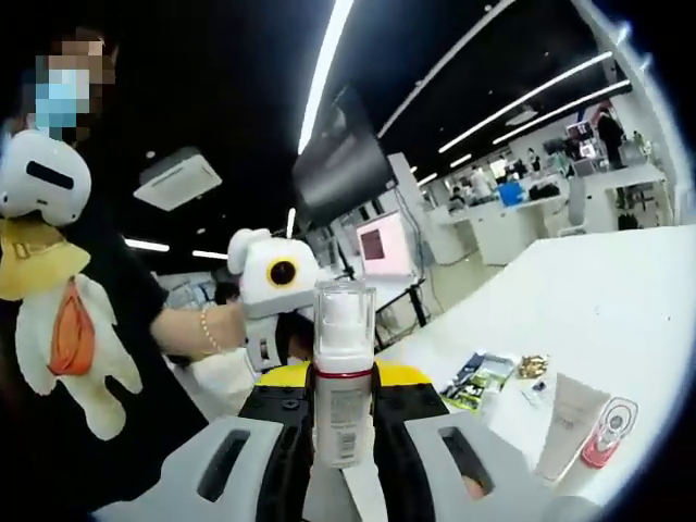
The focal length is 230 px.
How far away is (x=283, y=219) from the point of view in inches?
195.55

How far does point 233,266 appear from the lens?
205 mm

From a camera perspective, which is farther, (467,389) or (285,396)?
(467,389)

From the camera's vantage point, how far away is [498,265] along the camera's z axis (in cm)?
247.5

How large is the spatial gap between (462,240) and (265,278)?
3.914 meters

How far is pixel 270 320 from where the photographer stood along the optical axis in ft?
0.660

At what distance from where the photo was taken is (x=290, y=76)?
1.609 metres

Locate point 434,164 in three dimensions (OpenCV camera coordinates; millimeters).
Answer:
(2189, -2376, 4946)

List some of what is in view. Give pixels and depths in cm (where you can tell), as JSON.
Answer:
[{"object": "white pump bottle", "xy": [344, 375], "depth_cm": 9.9}, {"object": "white table", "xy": [609, 315]}, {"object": "plush duck", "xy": [49, 271]}, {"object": "green packet", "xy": [475, 375], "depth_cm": 36.8}, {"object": "white tube", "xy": [564, 418]}, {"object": "small pink-capped bottle", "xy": [603, 429]}]

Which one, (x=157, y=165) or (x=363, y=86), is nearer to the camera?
(x=157, y=165)

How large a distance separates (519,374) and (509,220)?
2436 mm

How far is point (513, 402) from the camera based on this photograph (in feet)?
0.825

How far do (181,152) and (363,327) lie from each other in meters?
2.703

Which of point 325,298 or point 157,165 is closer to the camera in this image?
point 325,298

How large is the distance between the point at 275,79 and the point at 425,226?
3.162m

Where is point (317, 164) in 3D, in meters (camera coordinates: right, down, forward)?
(-0.110, -0.395, 0.870)

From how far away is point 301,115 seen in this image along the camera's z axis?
2284mm

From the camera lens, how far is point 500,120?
3.454 meters
